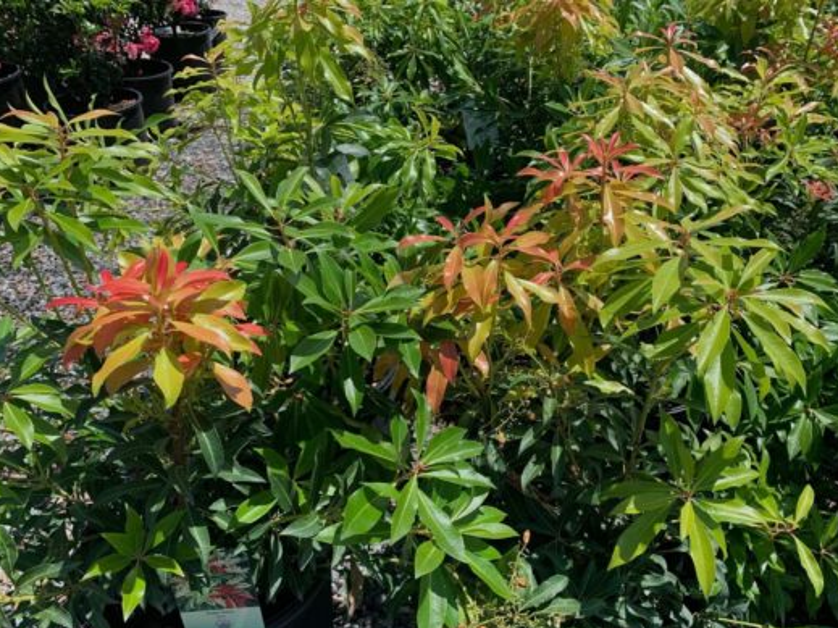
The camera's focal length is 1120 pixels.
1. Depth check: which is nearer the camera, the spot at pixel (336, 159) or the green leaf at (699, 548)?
green leaf at (699, 548)
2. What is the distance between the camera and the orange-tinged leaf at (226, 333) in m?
1.08
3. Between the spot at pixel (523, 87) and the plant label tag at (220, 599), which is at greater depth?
spot at pixel (523, 87)
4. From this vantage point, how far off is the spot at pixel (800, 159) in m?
1.53
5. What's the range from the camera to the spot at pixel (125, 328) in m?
1.08
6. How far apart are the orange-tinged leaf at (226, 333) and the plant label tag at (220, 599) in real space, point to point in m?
0.40
